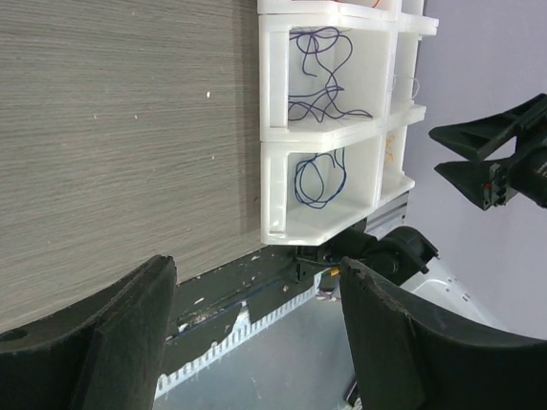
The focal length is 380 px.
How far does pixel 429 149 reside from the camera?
31.47 inches

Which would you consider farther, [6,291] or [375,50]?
[375,50]

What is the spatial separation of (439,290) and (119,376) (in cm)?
49.7

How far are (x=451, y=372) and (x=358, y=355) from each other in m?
0.061

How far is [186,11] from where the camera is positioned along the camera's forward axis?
32.6cm

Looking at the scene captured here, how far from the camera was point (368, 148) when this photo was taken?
0.501 m

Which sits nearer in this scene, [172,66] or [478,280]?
[172,66]

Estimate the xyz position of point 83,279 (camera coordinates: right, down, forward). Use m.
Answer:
(-0.160, 0.063, 0.308)

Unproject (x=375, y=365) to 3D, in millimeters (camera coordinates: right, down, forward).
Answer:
(28, 44, 103)

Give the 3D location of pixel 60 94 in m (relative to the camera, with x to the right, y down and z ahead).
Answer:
(-0.152, -0.079, 0.264)

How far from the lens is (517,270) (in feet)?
2.455

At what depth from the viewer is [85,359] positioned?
72 millimetres

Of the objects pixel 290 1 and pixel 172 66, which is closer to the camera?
pixel 172 66

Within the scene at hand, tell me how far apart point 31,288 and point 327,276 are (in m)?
0.462

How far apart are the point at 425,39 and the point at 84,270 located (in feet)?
2.455

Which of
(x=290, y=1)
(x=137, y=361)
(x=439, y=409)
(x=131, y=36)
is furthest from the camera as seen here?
(x=290, y=1)

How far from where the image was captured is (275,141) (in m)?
0.396

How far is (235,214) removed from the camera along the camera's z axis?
17.05 inches

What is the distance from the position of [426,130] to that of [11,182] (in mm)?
749

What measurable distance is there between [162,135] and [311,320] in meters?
0.428

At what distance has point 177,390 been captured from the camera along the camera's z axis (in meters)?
0.423

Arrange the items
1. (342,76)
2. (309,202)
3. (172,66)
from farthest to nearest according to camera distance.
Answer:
(309,202), (342,76), (172,66)

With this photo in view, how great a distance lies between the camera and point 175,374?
414 millimetres
